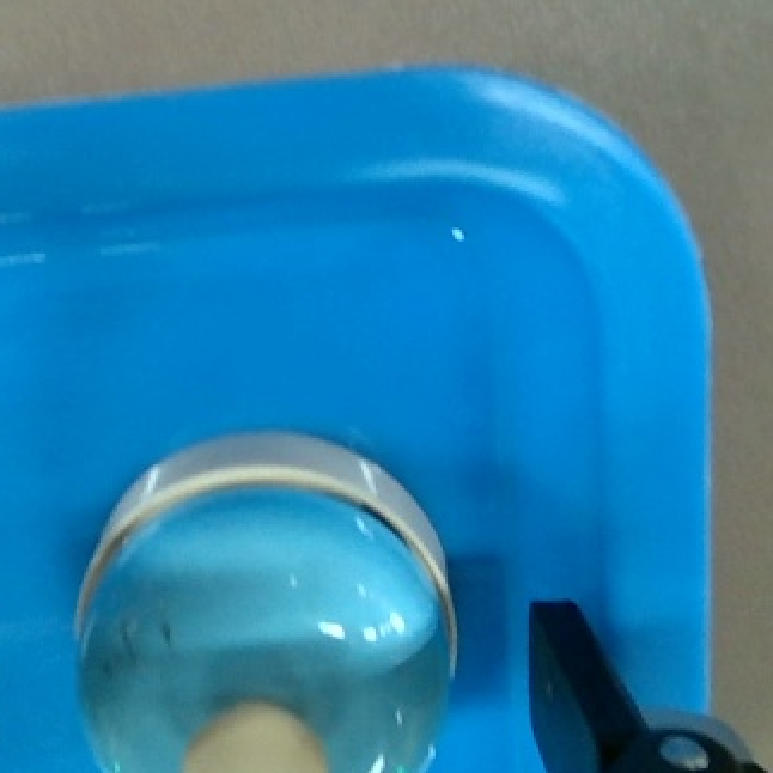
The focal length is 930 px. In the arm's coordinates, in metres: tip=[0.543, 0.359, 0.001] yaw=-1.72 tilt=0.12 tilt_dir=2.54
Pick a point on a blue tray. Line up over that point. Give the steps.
Blue tray: at (623, 331)
Going straight down, the gripper lands at: (257, 623)
Offset right in the image ~ 0.053 m
Offset up in the image ~ 0.060 m
Image right, in the arm's axes = (cos(yaw), sin(yaw)) = (cos(-1.72), sin(-1.72)) = (-0.149, -0.989)
Image up, in the arm's axes = (-sin(yaw), cos(yaw)) = (0.989, -0.149)
Move = offset right * image right + offset up * image up = 0.053 * (-0.149, -0.989) + 0.060 * (0.989, -0.149) = (0.051, -0.061) m
New position = tip + move = (0.543, 0.359) + (0.051, -0.061) = (0.594, 0.298) m
Distance to move = sqrt(0.051**2 + (-0.061)**2) = 0.080 m
Lined up before the move (within 0.02 m)? 0.080 >= 0.02, so no
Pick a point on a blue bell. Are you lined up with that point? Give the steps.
Blue bell: at (266, 640)
Going straight down, the gripper lands at: (257, 623)
Offset right in the image ~ 0.005 m
Offset up in the image ~ 0.020 m
Image right, in the arm's axes = (cos(yaw), sin(yaw)) = (cos(-1.72), sin(-1.72)) = (-0.149, -0.989)
Image up, in the arm's axes = (-sin(yaw), cos(yaw)) = (0.989, -0.149)
Move = offset right * image right + offset up * image up = 0.005 * (-0.149, -0.989) + 0.020 * (0.989, -0.149) = (0.019, -0.008) m
New position = tip + move = (0.543, 0.359) + (0.019, -0.008) = (0.562, 0.351) m
Distance to move = sqrt(0.019**2 + (-0.008)**2) = 0.021 m
Lined up (within 0.02 m)? 0.021 >= 0.02, so no
